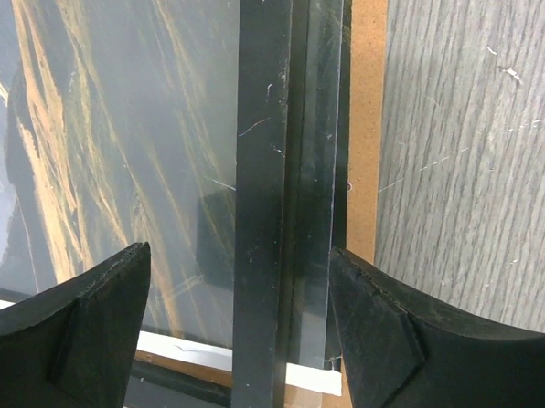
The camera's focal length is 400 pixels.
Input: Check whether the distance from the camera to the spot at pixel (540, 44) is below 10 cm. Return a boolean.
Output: False
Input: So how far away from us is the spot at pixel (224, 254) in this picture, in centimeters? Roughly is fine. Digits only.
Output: 20
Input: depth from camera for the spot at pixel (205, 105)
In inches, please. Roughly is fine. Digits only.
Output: 7
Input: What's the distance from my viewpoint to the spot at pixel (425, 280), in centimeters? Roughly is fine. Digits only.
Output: 18
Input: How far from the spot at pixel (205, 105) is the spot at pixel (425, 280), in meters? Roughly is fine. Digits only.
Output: 0.13
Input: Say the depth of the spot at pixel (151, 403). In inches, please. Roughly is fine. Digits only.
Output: 8
